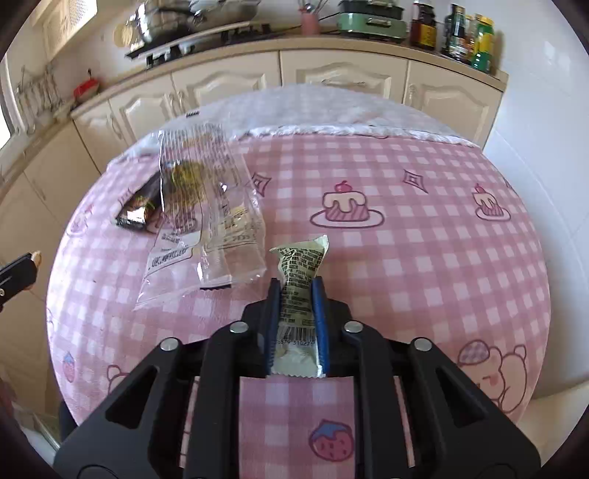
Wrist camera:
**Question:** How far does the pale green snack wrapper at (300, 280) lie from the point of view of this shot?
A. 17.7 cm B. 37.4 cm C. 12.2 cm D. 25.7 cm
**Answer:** C.

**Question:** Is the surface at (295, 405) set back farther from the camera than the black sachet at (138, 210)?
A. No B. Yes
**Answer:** A.

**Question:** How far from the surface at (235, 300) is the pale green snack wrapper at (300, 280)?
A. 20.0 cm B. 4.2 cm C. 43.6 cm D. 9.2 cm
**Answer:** B.

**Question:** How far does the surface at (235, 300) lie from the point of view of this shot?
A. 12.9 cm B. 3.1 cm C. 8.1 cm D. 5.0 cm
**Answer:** A.

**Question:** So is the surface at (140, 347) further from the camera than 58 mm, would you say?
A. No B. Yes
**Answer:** B.

